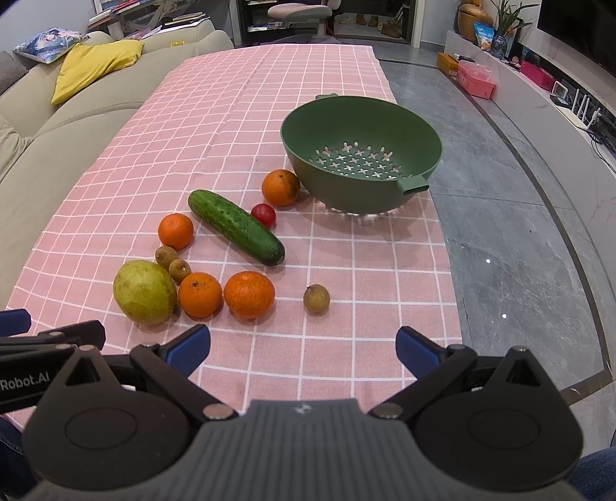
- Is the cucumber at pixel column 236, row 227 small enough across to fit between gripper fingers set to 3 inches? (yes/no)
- Yes.
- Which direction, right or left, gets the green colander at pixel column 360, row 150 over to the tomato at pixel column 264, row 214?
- Left.
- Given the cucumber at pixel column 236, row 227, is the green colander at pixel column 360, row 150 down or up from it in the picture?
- Up.
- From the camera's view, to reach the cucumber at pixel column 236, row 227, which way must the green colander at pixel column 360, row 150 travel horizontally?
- Left.
